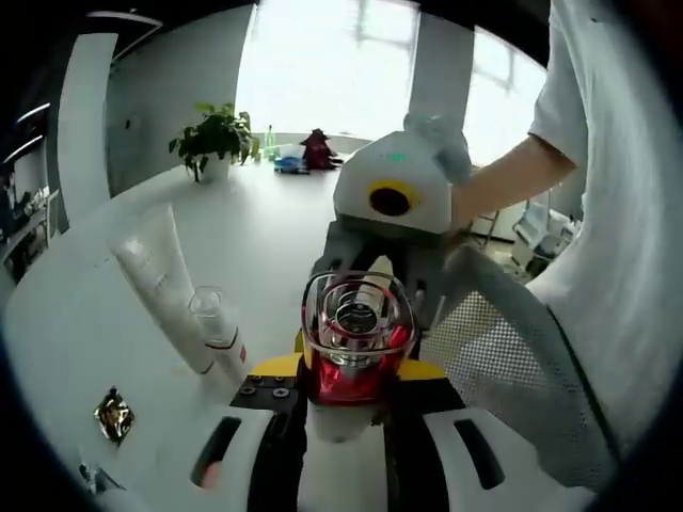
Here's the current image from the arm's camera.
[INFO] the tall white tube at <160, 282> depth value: 116mm
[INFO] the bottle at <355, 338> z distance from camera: 77mm
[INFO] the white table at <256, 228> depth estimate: 494mm
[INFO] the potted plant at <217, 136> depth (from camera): 677mm
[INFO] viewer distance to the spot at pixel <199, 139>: 660mm
